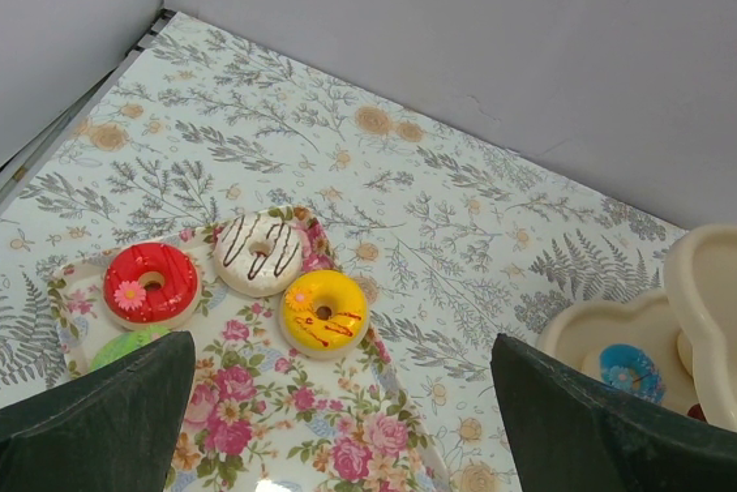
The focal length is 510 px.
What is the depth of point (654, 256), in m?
0.544
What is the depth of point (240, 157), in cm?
47.2
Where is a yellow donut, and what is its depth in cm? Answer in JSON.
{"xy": [325, 316], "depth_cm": 39.6}
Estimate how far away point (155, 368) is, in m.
0.120
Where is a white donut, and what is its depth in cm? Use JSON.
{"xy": [258, 253], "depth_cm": 40.5}
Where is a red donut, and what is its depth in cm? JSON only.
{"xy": [151, 281], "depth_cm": 37.2}
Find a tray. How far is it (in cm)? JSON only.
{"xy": [308, 479], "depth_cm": 35.4}
